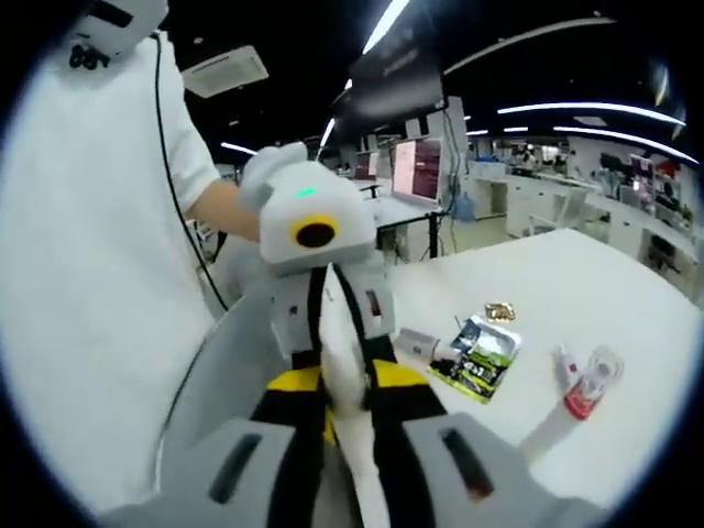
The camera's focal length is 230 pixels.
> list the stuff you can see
A gripper, a white table with a green and black packet, a small gold packet, a small white tube and a clear bottle with red on it, plus a person in white, a laptop and ceiling lights.
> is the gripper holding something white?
Yes, something white.
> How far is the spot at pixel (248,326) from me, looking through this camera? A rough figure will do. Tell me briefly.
The depth of the spot at pixel (248,326) is 26 centimeters.
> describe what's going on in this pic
A wide-angle gripper view in an office or lab, with a person in a white top holding another white device next to a white table with a few small items on it.
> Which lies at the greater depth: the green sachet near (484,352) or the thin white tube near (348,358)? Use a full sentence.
As for the green sachet near (484,352) and the thin white tube near (348,358), the farther away is the green sachet.
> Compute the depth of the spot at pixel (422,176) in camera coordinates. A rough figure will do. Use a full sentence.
Looking through the camera, the spot at pixel (422,176) is about 71 centimeters away.
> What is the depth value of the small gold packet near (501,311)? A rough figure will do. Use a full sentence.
The camera is separated from the small gold packet near (501,311) by 39 centimeters.
